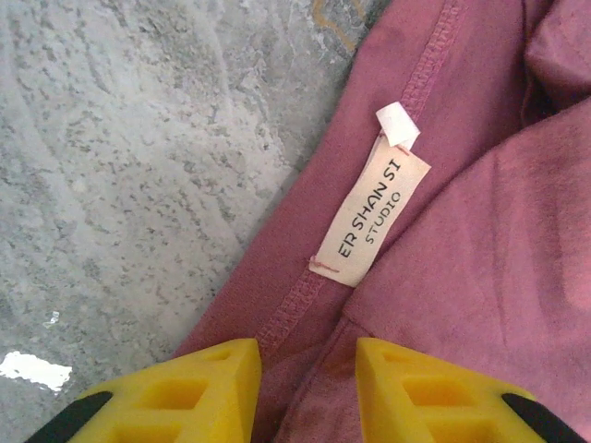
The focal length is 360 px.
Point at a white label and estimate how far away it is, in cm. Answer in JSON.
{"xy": [374, 217], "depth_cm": 9.8}
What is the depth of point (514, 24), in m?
0.108
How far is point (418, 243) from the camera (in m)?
0.103
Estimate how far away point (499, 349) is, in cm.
11.6
